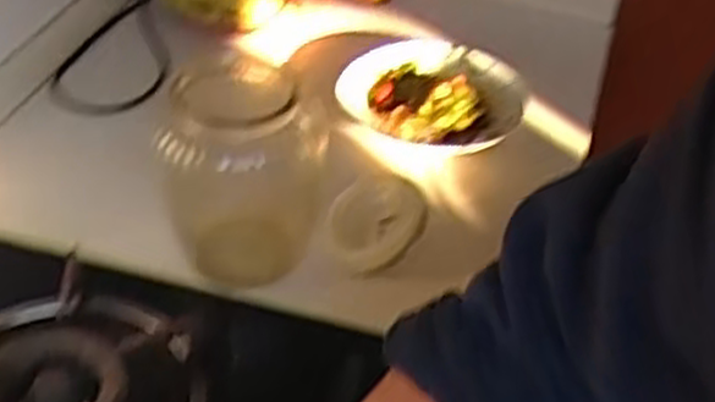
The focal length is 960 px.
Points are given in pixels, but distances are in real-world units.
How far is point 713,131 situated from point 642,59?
0.853 m

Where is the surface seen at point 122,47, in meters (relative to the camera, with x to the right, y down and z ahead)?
(-0.266, -0.175, 1.118)

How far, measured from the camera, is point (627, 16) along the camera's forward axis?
116.3 centimetres

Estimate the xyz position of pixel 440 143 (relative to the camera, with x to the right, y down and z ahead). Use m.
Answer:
(0.086, -0.059, 0.989)

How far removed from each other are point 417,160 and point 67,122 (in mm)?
372

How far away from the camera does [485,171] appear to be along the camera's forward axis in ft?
3.288

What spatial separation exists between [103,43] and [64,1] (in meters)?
0.078

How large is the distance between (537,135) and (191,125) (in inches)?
16.91

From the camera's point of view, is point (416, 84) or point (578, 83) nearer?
point (416, 84)

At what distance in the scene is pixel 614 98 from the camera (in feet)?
3.631

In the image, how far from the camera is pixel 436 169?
0.950m

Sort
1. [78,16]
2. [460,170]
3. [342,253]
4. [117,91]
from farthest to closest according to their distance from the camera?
[78,16] > [117,91] > [460,170] > [342,253]

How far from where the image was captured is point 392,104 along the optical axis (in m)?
1.061

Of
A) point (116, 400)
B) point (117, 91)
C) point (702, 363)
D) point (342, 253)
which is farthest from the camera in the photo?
point (117, 91)

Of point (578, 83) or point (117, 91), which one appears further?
point (578, 83)

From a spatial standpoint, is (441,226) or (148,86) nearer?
(441,226)

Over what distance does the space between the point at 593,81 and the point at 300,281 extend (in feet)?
1.923

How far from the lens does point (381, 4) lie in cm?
125.7

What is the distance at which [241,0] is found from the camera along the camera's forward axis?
1128 mm

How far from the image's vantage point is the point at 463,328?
0.430m

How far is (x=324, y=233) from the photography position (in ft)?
2.911

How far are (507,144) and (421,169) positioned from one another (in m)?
0.121

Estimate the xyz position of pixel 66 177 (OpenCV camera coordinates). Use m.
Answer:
(-0.298, -0.023, 1.011)
